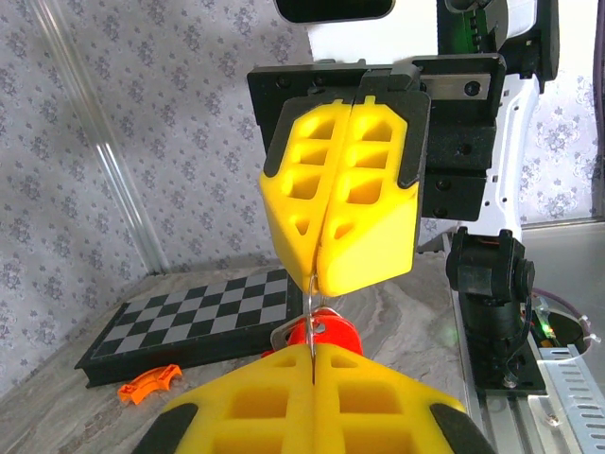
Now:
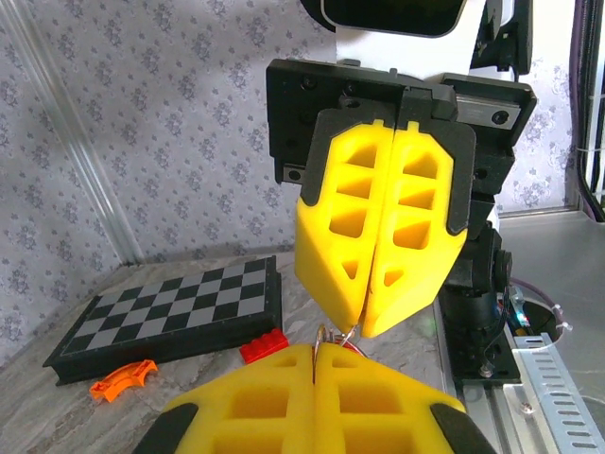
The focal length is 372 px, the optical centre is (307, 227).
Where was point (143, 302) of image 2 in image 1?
[169, 309]
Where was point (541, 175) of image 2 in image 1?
[566, 185]
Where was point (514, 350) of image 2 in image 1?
[539, 361]
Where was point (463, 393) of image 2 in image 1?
[486, 404]
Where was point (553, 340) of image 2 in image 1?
[580, 351]
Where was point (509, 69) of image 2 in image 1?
[533, 76]
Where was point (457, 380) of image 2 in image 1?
[479, 390]
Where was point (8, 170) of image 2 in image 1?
[47, 183]
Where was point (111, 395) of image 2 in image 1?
[137, 398]
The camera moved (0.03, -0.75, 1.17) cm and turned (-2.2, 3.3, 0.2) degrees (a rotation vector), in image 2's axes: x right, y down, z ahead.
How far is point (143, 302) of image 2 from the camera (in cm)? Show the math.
Match in image 1: (169, 309)
Lens distortion: small
With the camera's turn undone = (169, 309) rotated by (2.2, -3.3, -0.2) degrees = (146, 296)
Parallax in y = 296 − 302 = -6 px, too small to triangulate
Depth by eye ≈ 64.5 cm
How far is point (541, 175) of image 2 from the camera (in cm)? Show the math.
Match in image 1: (566, 185)
Lens distortion: small
With the camera's turn undone = (566, 185) rotated by (2.2, -3.3, -0.2) degrees = (536, 171)
Parallax in x = 536 − 541 = -5 px, too small to triangulate
Depth by eye ≈ 69.1 cm
